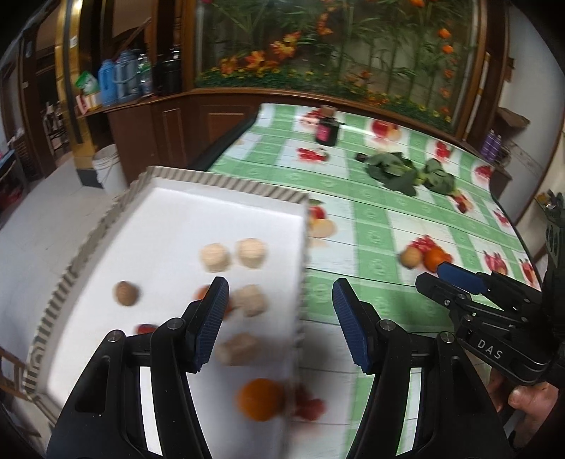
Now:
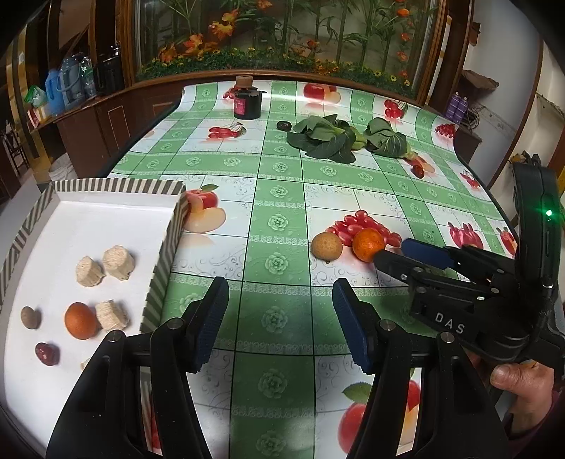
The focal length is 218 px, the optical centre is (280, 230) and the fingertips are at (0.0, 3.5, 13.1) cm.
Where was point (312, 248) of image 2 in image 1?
[402, 257]
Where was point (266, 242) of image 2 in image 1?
[369, 250]
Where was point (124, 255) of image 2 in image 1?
[263, 247]
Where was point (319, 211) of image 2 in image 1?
[400, 232]
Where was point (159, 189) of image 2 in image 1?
[285, 196]
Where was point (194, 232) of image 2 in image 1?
[313, 236]
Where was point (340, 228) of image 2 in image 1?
[414, 246]
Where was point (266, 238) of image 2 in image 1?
[368, 248]
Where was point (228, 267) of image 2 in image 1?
[345, 266]
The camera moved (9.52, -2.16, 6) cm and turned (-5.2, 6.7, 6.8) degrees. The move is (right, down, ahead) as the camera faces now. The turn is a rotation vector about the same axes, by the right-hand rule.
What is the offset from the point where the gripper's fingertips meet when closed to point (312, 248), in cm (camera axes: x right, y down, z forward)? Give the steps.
In image 1: (402, 257)
Lens distortion: too large to triangulate
Depth ≈ 19.5 cm
Right of the camera = (x − centre x) × depth ÷ focal length = (312 − 280) × 19.5 ÷ 218 = 2.9 cm
Down from the camera = (y − centre y) × depth ÷ focal length = (248 − 230) × 19.5 ÷ 218 = 1.6 cm
Offset = (right, down, depth) − fingertips = (2.9, 1.6, 19.5) − (0.0, 3.5, 13.1) = (2.9, -1.9, 6.4) cm
Would closing now pinch that exact spot? no
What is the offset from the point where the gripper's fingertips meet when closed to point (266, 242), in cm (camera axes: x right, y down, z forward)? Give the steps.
In image 1: (369, 250)
Lens distortion: too large to triangulate
Depth ≈ 21.0 cm
Right of the camera = (x − centre x) × depth ÷ focal length = (266 − 280) × 21.0 ÷ 218 = -1.3 cm
Down from the camera = (y − centre y) × depth ÷ focal length = (242 − 230) × 21.0 ÷ 218 = 1.2 cm
Offset = (right, down, depth) − fingertips = (-1.3, 1.2, 21.0) − (0.0, 3.5, 13.1) = (-1.3, -2.3, 7.9) cm
Would closing now pinch that exact spot? no
